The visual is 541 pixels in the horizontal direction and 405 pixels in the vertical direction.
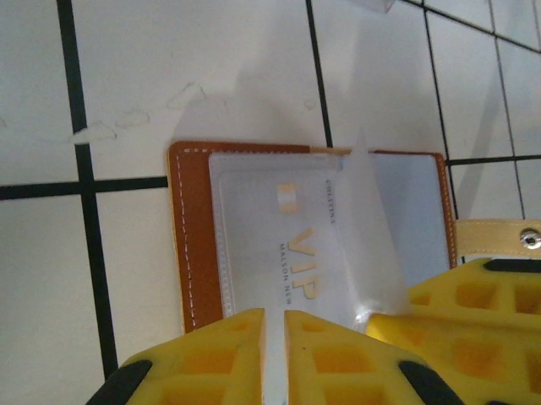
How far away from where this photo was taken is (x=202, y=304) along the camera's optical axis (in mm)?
113

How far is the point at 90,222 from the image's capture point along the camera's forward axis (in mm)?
97

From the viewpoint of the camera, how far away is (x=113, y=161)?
0.334ft

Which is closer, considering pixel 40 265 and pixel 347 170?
pixel 40 265

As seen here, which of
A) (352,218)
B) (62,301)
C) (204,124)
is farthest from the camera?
(352,218)

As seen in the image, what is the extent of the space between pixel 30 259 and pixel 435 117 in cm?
21.4

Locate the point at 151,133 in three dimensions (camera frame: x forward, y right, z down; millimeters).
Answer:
(109, -38, -23)

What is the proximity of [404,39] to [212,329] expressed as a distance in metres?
0.195

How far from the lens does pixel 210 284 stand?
114 millimetres

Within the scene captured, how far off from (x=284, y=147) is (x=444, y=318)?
0.275ft

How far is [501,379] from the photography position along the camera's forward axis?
0.070 meters

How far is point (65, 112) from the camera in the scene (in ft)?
0.314

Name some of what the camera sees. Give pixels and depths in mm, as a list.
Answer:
- credit card (287, 253): 133 mm
- card holder (193, 253): 112 mm

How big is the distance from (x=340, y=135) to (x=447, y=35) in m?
0.136

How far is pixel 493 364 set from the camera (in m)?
0.073

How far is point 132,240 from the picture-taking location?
10.3cm

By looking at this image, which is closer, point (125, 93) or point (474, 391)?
point (474, 391)

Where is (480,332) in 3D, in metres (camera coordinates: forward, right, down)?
(0.080, 0.051, 0.031)
